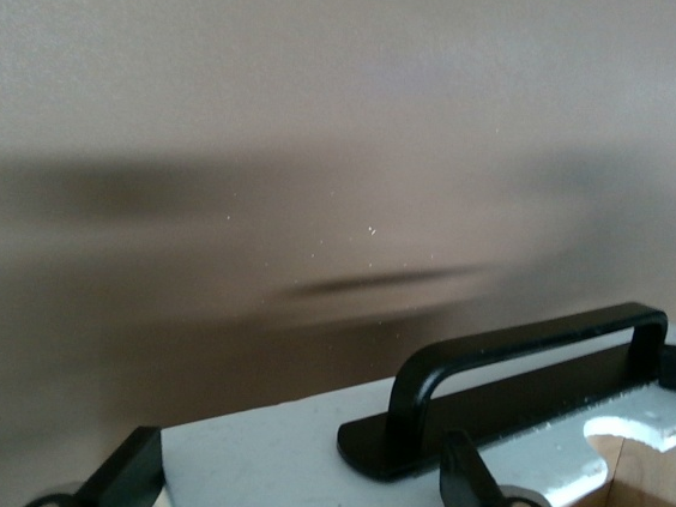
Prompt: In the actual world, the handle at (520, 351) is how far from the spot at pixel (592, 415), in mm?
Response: Around 50 millimetres

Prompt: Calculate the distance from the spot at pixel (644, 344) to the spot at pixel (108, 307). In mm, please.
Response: Around 274 millimetres

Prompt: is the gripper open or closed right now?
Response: It looks open, with a wide gap between the two black fingers at the bottom edge.

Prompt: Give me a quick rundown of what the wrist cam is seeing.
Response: A shiny, brownish-grey surface with blurry dark reflections and a few bright specks fills most of the view. Along the bottom there's a white panel with a black handle on it, plus dark gripper parts at the edge. A bit of wood-toned surface shows in the bottom right corner.

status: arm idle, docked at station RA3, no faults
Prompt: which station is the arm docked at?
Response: The arm is docked at station RA3.

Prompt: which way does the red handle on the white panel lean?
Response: The handle on the white panel is black, not red.

